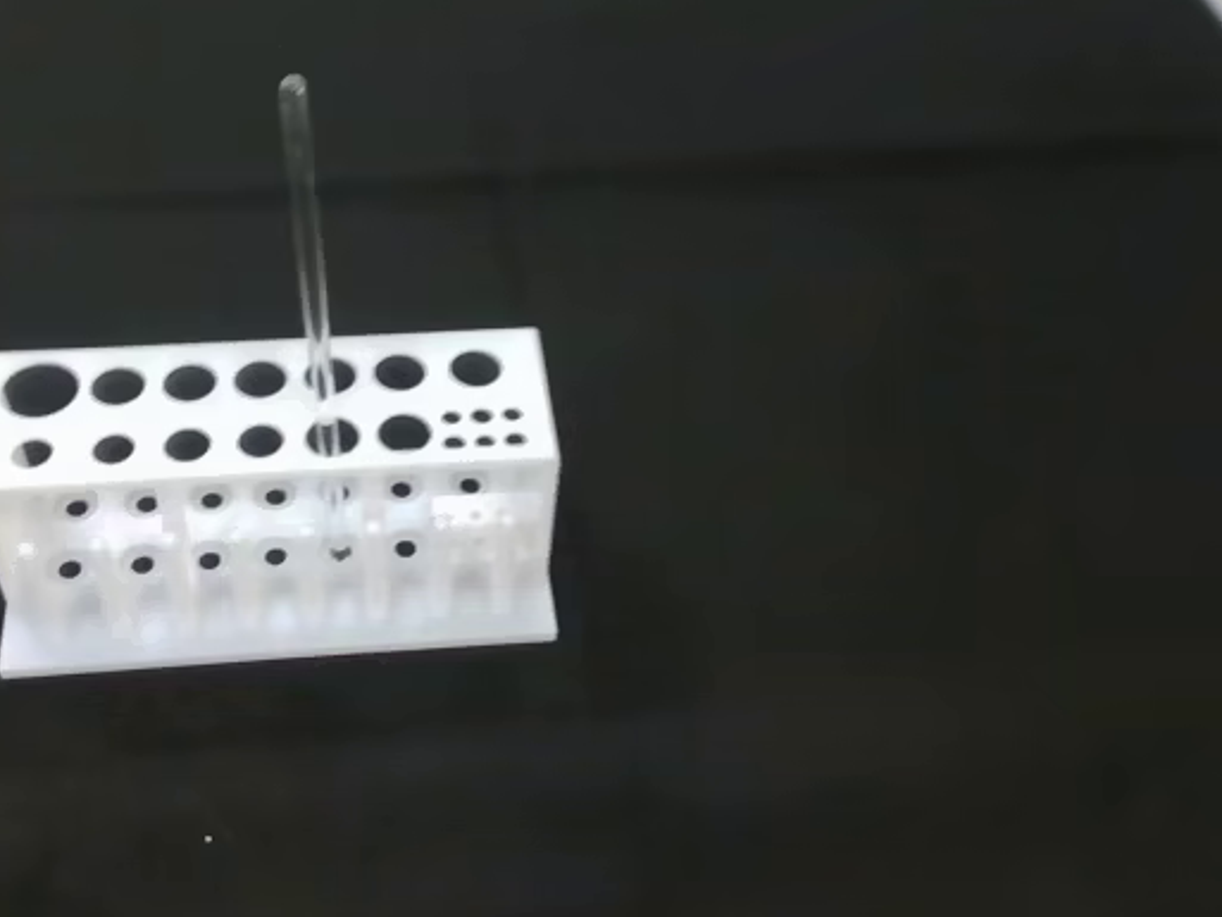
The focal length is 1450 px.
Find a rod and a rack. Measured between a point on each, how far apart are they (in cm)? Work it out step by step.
Rod: pixel (306, 267), depth ~ 52.2 cm
Rack: pixel (256, 508), depth ~ 58.7 cm
Difference in the image plane ~ 9.6 cm
Depth difference = 58.7 - 52.2 = 6.5 cm
Distance = sqrt(difference in the image plane**2 + depth difference**2) = sqrt(9.6**2 + 6.5**2) = 11.6 cm
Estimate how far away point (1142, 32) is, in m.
0.919
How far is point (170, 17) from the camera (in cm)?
89.7
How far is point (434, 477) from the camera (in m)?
0.574
